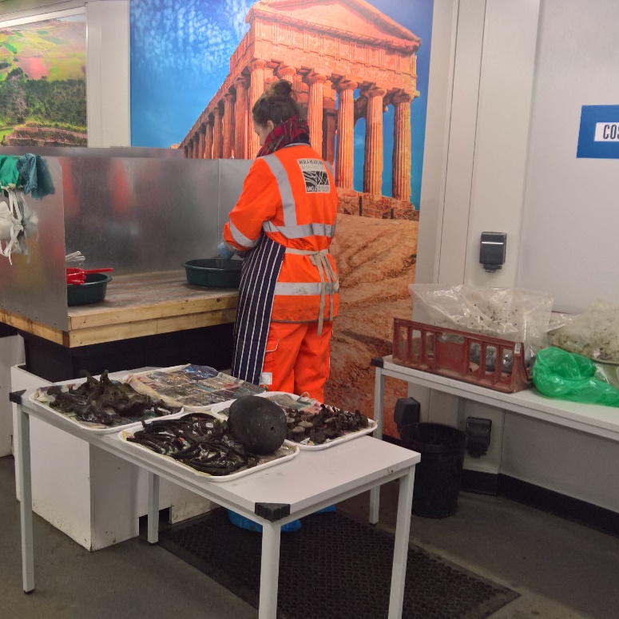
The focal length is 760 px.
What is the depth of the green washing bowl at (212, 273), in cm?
331.1
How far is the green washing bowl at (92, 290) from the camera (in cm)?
285.0
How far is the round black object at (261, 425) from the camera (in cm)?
190.6
